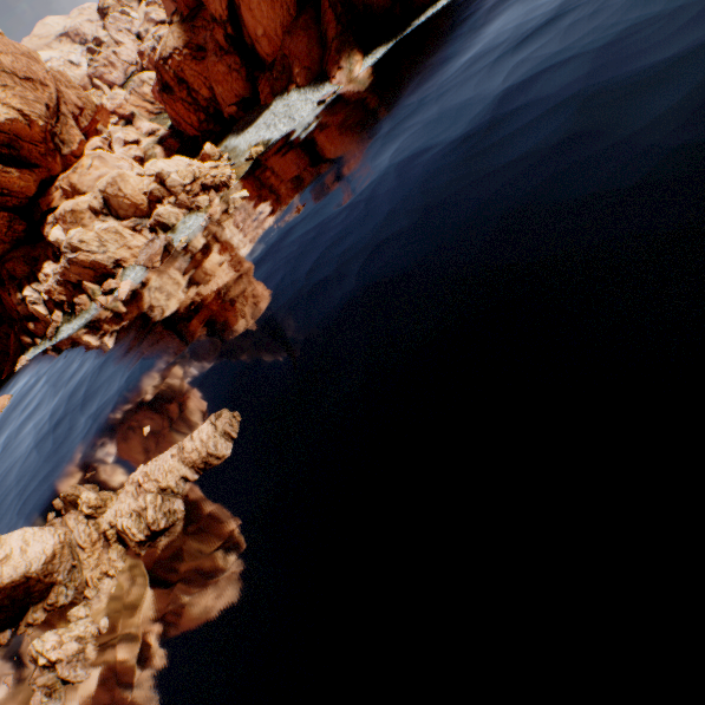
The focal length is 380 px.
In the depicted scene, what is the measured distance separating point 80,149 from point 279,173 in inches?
1310

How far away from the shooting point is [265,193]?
105ft

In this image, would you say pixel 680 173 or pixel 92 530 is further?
pixel 92 530

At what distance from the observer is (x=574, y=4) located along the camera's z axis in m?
19.7

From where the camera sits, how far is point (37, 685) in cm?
1037

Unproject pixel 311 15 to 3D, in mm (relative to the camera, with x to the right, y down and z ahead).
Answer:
(-4865, -39046, 44492)

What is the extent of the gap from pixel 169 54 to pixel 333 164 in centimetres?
5150

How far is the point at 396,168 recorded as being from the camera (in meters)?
19.6

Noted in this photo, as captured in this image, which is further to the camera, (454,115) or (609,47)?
(454,115)

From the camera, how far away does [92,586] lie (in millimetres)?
12405

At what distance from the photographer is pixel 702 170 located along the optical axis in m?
9.31

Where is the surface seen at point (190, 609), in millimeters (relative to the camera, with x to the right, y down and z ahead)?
(-4226, 6710, 9649)

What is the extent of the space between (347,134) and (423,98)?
6798 millimetres

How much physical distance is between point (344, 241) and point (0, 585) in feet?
59.6

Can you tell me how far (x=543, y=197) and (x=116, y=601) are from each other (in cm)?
1819

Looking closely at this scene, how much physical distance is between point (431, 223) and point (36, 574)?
62.1 feet

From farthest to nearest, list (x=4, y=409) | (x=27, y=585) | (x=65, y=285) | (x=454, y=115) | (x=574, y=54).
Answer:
(x=65, y=285) → (x=4, y=409) → (x=454, y=115) → (x=574, y=54) → (x=27, y=585)

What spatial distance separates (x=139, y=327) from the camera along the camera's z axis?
2849 centimetres

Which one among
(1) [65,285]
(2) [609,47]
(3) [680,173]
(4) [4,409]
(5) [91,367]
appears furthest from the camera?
(1) [65,285]

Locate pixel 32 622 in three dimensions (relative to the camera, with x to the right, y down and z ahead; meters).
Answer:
(-11.24, 9.49, 12.88)

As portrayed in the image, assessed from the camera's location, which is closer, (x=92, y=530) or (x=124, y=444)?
(x=92, y=530)

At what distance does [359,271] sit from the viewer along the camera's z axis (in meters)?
15.4

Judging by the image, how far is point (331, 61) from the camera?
4279 cm
